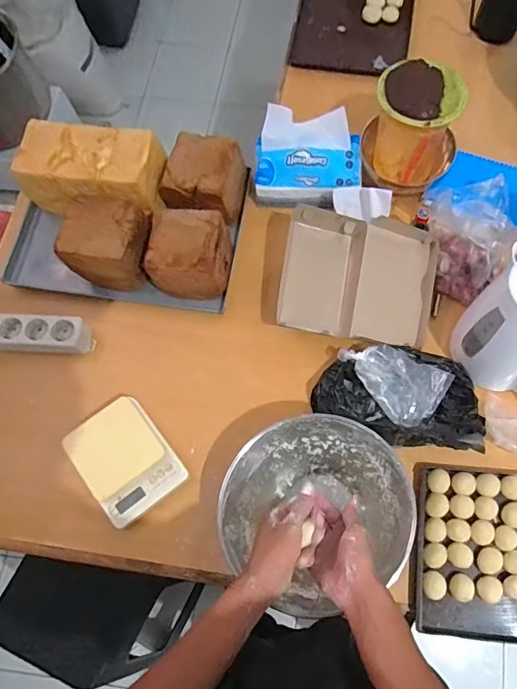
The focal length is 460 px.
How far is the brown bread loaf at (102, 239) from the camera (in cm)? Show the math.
Edge pixels: (53, 245), (147, 245)
Physical span ~ 16.0 cm
Span in pixels = 147 - 53 = 94 px
Depth = focal length * physical span / span in pixels = 460 * 16.0 / 94 = 78.3 cm
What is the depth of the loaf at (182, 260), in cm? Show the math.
Edge pixels: (187, 209), (187, 300)
Physical span ~ 15.1 cm
Span in pixels = 300 - 209 = 91 px
Depth = focal length * physical span / span in pixels = 460 * 15.1 / 91 = 76.3 cm
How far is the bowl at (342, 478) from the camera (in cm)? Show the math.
Edge pixels: (316, 414), (316, 619)
Physical span ~ 30.0 cm
Span in pixels = 619 - 414 = 205 px
Depth = focal length * physical span / span in pixels = 460 * 30.0 / 205 = 67.3 cm
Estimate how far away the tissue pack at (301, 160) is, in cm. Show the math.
Edge pixels: (254, 155), (360, 156)
Physical span ~ 18.8 cm
Span in pixels = sqrt((360 - 254)**2 + (156 - 155)**2) = 106 px
Depth = focal length * physical span / span in pixels = 460 * 18.8 / 106 = 81.6 cm
